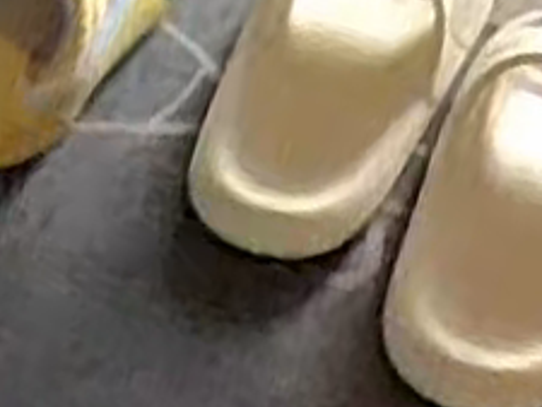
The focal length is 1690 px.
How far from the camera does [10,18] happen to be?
88.7cm

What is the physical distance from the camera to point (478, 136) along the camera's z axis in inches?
34.19

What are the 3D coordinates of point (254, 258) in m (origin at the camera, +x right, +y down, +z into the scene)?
(-0.008, 0.026, 0.806)

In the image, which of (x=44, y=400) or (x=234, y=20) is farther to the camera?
(x=234, y=20)

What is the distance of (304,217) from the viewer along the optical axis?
809 mm

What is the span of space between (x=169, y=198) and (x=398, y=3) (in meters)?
0.17

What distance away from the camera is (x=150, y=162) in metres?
0.85

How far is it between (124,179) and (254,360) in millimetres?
129

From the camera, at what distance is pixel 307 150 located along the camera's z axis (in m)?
0.84

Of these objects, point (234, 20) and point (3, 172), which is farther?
point (234, 20)

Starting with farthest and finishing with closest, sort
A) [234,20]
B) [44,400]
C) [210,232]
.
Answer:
1. [234,20]
2. [210,232]
3. [44,400]

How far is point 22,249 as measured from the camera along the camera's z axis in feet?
2.61

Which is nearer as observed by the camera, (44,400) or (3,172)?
(44,400)

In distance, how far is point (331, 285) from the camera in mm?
807

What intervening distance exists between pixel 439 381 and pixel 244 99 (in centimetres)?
17.9

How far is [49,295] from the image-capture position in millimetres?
775

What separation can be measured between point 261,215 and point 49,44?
0.17m

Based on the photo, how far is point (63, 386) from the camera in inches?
29.14

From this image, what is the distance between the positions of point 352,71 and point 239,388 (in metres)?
0.21

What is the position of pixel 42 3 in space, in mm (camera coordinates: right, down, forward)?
(-120, -105, 884)

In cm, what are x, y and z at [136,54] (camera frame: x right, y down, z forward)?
(-7.1, -7.8, 88.5)

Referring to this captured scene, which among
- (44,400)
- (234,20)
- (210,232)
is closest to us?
(44,400)

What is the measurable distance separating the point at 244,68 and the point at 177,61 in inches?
2.50
